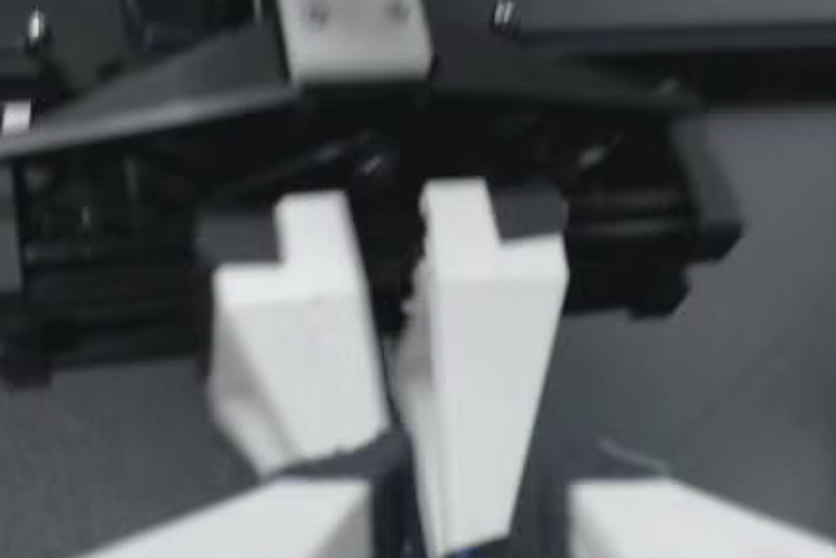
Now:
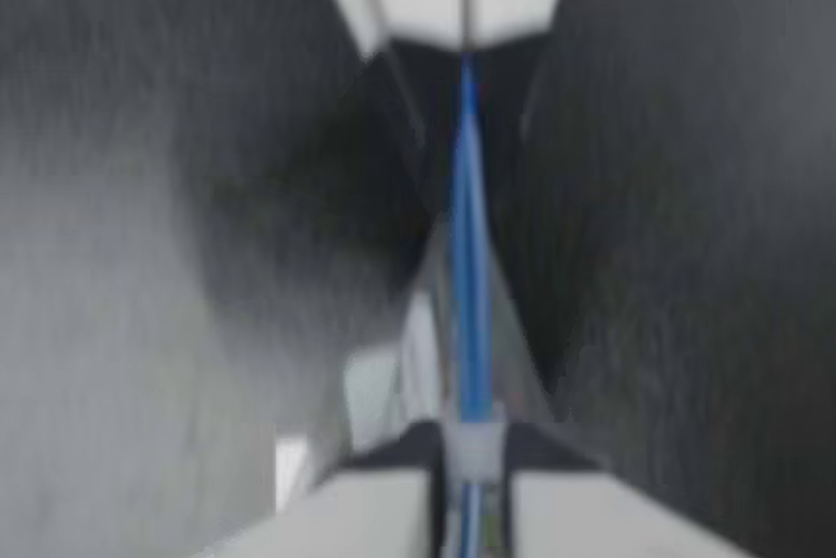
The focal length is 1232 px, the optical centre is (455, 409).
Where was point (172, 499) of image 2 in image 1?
out of view
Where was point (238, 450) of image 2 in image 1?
out of view
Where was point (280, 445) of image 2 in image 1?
out of view
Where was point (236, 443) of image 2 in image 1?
out of view
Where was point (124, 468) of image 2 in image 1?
out of view
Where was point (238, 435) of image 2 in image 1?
out of view
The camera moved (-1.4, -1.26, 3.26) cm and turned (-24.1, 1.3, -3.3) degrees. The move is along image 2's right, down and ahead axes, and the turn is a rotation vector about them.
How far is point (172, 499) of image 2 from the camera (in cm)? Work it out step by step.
Same point in image 1: out of view, so can't triangulate
Depth by eye: about 28.7 cm
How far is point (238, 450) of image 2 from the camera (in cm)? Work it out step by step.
Same point in image 1: out of view, so can't triangulate
Depth by eye: about 29.1 cm
